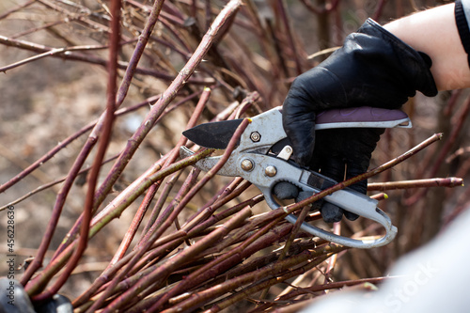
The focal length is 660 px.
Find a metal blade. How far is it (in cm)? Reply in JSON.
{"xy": [213, 133], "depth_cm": 57.1}
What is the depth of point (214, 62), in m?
0.75
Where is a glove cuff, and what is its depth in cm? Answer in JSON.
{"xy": [405, 57], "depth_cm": 58.2}
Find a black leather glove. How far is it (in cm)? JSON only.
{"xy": [345, 88], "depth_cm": 56.9}
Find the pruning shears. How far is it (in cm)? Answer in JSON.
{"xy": [279, 165], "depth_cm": 57.8}
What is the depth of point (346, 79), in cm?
56.9
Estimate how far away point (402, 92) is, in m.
0.59
